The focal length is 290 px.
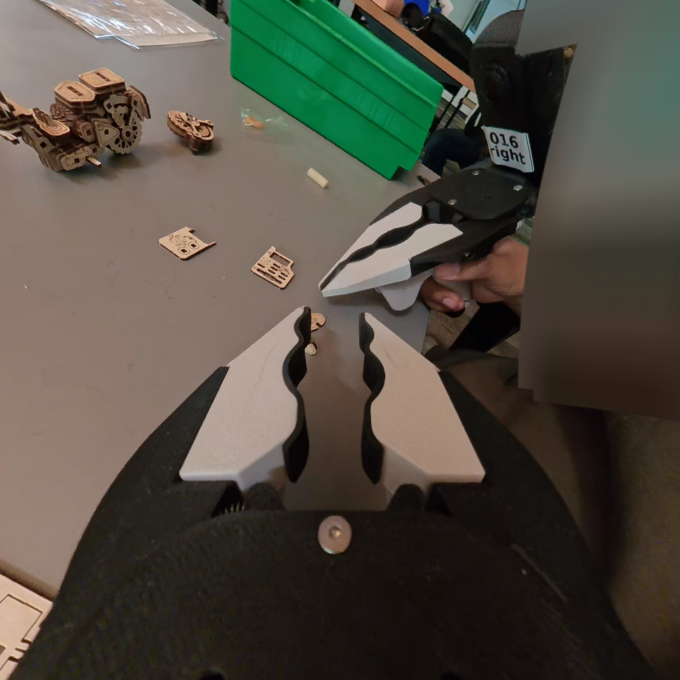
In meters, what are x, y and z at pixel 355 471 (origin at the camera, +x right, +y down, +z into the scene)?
(0.009, 0.078, 0.169)

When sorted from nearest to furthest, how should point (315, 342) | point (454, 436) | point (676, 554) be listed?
point (454, 436) < point (676, 554) < point (315, 342)

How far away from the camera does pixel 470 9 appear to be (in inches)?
168.89

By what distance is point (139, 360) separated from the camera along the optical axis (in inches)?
6.02

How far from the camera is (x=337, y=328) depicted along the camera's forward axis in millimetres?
226

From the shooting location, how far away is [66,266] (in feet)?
0.535

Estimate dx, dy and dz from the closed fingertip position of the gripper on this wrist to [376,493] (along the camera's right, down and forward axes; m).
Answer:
(0.021, 0.104, 0.014)

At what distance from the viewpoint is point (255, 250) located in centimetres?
23.4

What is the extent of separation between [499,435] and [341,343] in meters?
0.153

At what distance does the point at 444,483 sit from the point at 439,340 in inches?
56.04

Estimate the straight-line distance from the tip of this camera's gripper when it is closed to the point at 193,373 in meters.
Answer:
0.089

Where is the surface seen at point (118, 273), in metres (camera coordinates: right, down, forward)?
(-0.135, -0.041, 0.174)

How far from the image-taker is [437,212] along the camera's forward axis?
0.725ft

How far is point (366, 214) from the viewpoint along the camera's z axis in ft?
1.138

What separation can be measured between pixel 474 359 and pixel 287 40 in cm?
43.6

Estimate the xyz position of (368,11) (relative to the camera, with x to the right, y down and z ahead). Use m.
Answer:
(0.117, -1.331, 1.154)

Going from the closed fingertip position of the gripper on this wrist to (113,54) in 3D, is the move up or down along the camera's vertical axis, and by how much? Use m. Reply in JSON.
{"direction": "up", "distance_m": 0.289}

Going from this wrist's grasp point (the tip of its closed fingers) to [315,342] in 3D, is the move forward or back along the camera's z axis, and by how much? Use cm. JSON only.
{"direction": "forward", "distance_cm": 5.6}

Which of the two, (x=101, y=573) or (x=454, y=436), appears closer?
(x=101, y=573)

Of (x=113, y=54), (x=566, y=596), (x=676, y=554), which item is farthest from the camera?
(x=113, y=54)

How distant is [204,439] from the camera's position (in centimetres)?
7.1

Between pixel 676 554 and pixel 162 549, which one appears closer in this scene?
pixel 162 549

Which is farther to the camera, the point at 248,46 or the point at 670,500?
the point at 248,46

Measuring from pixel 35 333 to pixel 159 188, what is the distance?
146mm

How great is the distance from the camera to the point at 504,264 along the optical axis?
0.221m

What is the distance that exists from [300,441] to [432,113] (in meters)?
0.438

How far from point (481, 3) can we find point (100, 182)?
329.1 cm
